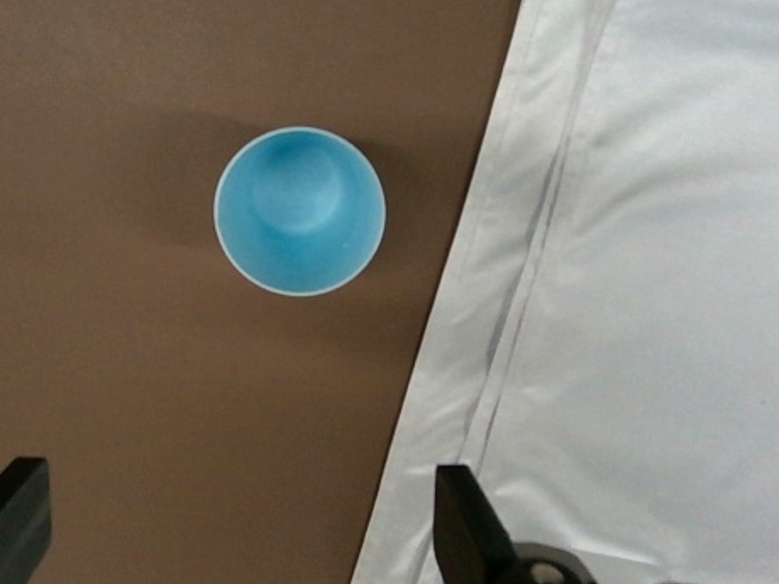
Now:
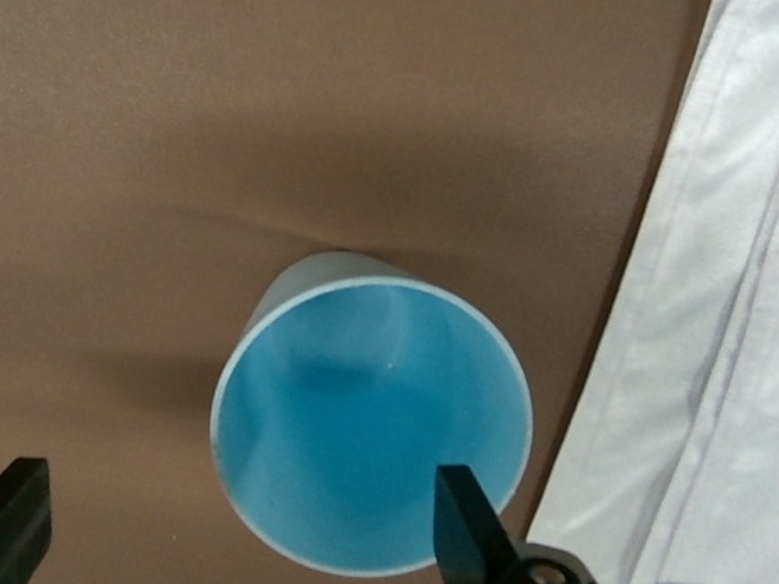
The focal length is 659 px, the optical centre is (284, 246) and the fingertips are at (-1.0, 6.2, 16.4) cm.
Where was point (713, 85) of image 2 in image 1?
[529, 29]
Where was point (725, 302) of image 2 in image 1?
[546, 170]
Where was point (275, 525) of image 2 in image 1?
[261, 276]
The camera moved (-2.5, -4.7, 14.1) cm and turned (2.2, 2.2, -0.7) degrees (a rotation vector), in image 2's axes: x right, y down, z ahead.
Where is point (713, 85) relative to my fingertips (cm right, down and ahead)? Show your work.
Same point in image 1: (529, 29)
Lens distortion: small
Corrected for the turn = (529, 29) rotated by (-2.2, -2.2, 0.7) degrees = (500, 62)
Shift in x = 500 - 713 = -213 px
Pixels from centre = 500 - 284 = 216 px
Depth = (focal length * move right - pixels from centre * move ahead) / shift = (659 * (-2.5) - 216 * 14.1) / (-213) = (-1647.5 - 3045.6) / (-213) = -4693.1 / (-213) = 22.0 cm
Right of the camera ≈ 14.5 cm
Down from the camera ≈ -5.5 cm
Offset = (right, down, depth) - fingertips = (14.5, -5.5, 22.0) - (-1.0, 6.2, 16.4) = (15.5, -11.7, 5.6) cm
Between the fingers? no
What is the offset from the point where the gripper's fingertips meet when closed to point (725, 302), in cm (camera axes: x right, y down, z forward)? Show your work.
Same point in image 1: (546, 170)
Lens distortion: small
Corrected for the turn = (546, 170) rotated by (-2.2, -2.2, 0.7) degrees = (517, 199)
Shift in x = 517 - 725 = -208 px
Pixels from centre = 517 - 284 = 233 px
Depth = (focal length * move right - pixels from centre * move ahead) / shift = (659 * (-2.5) - 233 * 14.1) / (-208) = (-1647.5 - 3285.3) / (-208) = -4932.8 / (-208) = 23.7 cm
Right of the camera ≈ 16.0 cm
Down from the camera ≈ 2.1 cm
Offset = (right, down, depth) - fingertips = (16.0, 2.1, 23.7) - (-1.0, 6.2, 16.4) = (17.0, -4.1, 7.3) cm
Between the fingers? no
